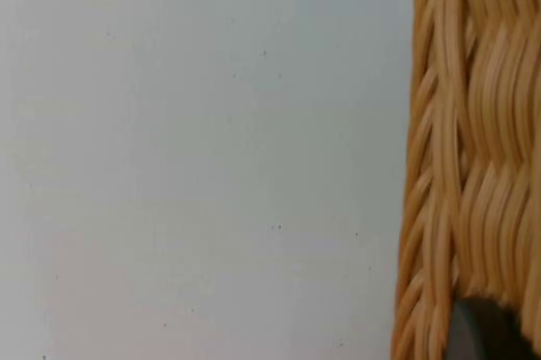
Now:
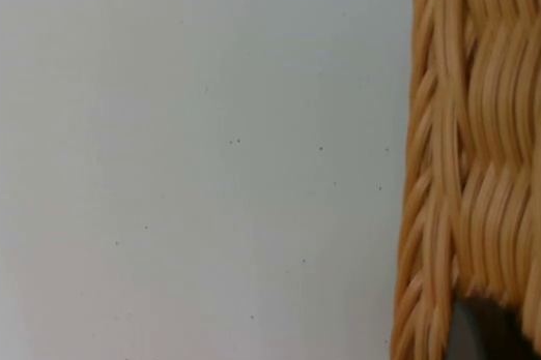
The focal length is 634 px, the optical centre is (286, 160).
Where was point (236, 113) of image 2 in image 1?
[280, 197]
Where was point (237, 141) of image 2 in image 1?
[280, 224]
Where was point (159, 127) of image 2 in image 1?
[208, 211]
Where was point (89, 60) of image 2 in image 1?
[148, 149]
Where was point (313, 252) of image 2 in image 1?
[350, 334]
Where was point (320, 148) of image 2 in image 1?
[358, 231]
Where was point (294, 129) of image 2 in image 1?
[334, 213]
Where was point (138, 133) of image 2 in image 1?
[189, 217]
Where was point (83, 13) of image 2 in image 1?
[145, 107]
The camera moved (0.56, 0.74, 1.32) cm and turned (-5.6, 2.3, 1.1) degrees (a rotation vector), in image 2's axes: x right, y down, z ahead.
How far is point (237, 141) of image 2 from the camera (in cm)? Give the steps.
In image 1: (280, 224)
Lens distortion: small
Corrected for the turn = (280, 224) rotated by (5.6, -2.3, -1.1) degrees = (255, 162)
Disparity in y = 162 − 141 = 21 px
Pixels from centre = 162 − 160 = 2 px
Depth = (focal length × move down − pixels from centre × move ahead) / disparity = (634 × 0.74 − 2 × 1.32) / 21 = (469.16 − 2.64) / 21 = 466.52 / 21 = 22.2 cm
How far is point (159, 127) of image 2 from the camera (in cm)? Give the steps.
In image 1: (208, 211)
Lens distortion: small
Corrected for the turn = (208, 211) rotated by (5.6, -2.3, -1.1) degrees = (183, 151)
Disparity in x = 183 − 159 = 24 px
Pixels from centre = 183 − 286 = -103 px
Depth = (focal length × move right − pixels from centre × move ahead) / disparity = (634 × 0.56 − (-103) × 1.32) / 24 = (355.04 − (-135.96)) / 24 = 491 / 24 = 20.5 cm
